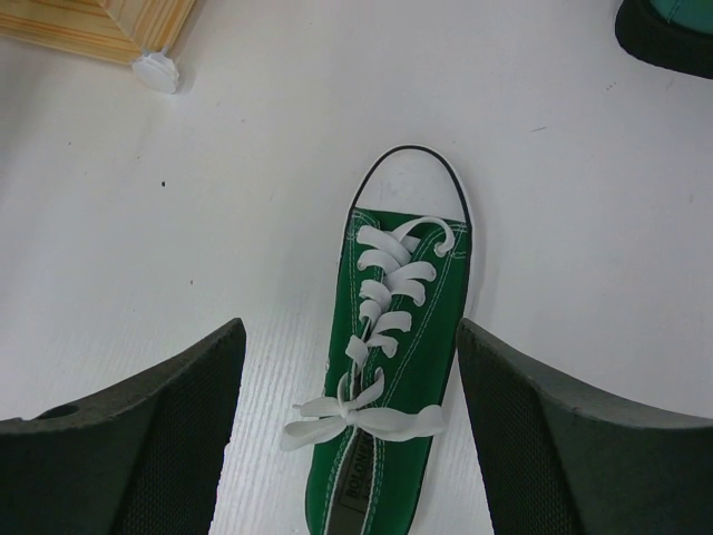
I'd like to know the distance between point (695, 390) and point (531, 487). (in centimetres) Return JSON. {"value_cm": 25.0}
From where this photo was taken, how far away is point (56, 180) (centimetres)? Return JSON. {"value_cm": 36.3}
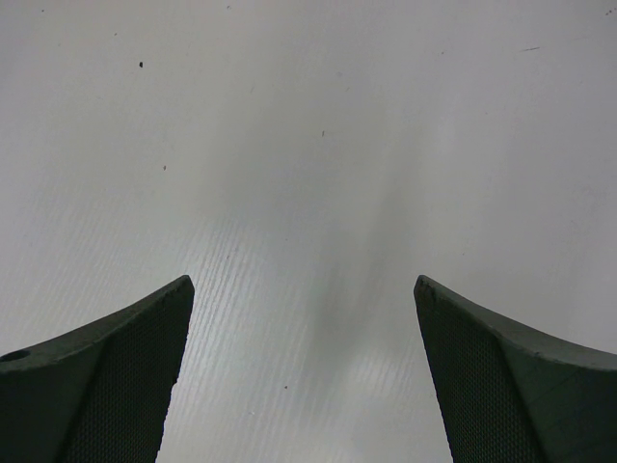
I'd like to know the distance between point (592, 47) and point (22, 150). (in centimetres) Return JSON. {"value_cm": 42.9}
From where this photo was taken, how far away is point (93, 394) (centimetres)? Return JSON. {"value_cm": 8.0}
